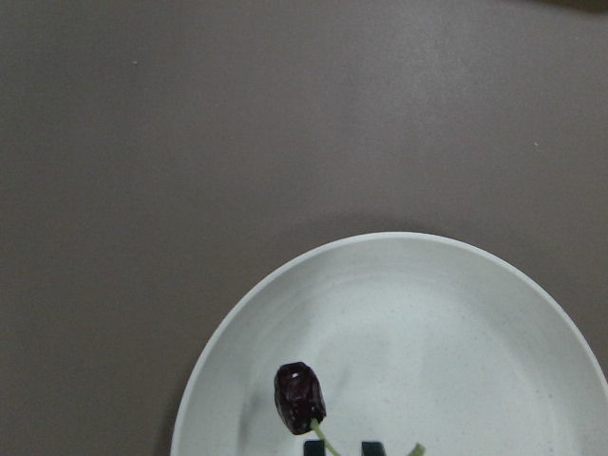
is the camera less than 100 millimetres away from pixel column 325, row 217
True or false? False.
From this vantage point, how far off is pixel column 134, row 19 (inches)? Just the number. 9.3
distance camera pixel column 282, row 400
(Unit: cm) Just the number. 16.4
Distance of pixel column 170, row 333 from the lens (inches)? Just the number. 8.2
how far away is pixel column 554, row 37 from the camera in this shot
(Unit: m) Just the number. 0.257
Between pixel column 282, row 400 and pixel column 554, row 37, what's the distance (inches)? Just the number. 9.9
